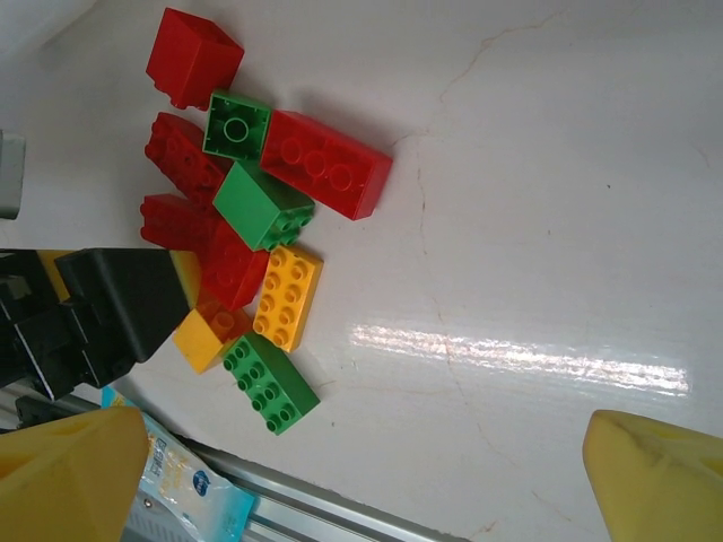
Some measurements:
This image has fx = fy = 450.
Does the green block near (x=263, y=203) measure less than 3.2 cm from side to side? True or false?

False.

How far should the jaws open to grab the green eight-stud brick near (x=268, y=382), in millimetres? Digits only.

36

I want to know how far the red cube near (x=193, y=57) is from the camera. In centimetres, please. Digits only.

23.0

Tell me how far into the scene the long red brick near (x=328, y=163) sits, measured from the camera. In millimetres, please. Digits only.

216

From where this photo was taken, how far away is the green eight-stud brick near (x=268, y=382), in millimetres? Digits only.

276

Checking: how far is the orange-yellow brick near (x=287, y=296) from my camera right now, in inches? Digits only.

10.3

